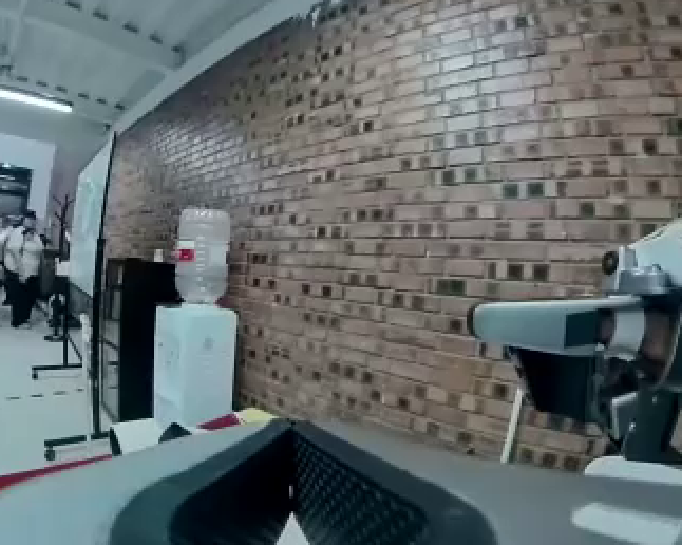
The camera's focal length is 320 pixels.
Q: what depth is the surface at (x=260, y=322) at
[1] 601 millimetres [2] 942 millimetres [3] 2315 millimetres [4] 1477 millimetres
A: [4] 1477 millimetres
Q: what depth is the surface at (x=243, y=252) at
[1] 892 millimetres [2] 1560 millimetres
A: [2] 1560 millimetres
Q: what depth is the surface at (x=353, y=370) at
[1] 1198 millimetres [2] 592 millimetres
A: [1] 1198 millimetres
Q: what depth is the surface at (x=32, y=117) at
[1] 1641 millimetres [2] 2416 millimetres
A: [2] 2416 millimetres
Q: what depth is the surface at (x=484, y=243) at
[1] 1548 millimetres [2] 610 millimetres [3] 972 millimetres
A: [3] 972 millimetres
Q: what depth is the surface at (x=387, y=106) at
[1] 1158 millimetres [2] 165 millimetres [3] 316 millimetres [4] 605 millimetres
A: [1] 1158 millimetres
